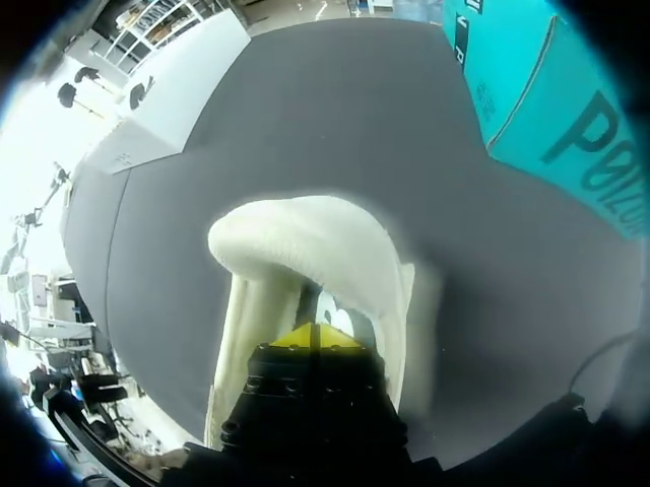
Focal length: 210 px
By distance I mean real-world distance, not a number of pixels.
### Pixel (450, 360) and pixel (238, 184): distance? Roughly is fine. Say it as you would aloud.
nine inches

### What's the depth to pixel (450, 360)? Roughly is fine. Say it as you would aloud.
five inches

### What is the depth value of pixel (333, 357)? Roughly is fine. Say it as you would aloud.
three inches

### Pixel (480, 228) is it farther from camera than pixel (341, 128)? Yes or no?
no

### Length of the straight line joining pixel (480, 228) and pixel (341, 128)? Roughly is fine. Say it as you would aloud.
six inches

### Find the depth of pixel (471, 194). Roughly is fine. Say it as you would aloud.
five inches

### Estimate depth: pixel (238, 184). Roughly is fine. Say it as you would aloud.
eight inches

